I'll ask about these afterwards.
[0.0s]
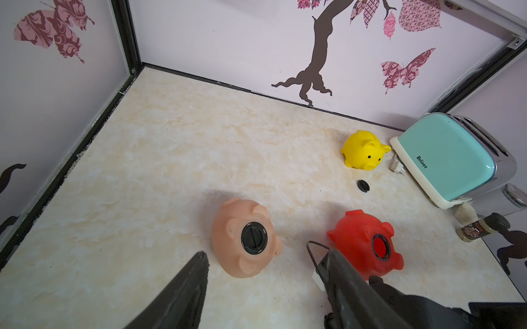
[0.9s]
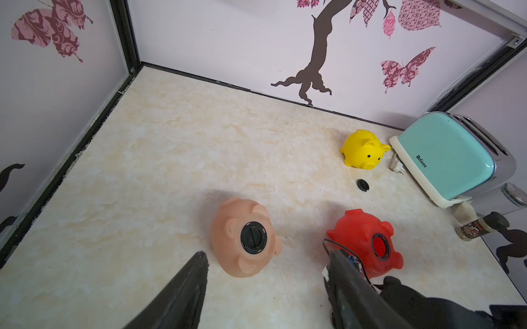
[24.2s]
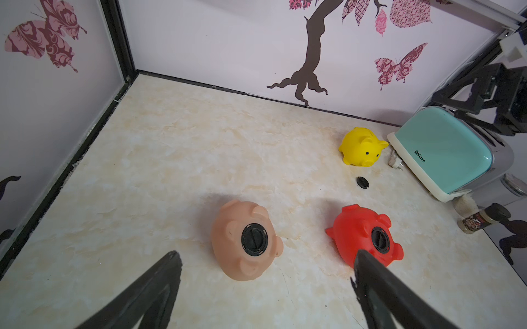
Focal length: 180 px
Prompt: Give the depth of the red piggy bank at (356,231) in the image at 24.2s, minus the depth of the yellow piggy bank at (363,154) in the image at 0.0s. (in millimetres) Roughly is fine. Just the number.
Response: -183

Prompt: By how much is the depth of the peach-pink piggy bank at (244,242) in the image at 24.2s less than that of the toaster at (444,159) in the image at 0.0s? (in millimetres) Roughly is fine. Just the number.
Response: 299

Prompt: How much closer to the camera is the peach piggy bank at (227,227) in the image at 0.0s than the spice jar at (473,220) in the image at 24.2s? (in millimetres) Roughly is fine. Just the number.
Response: 263

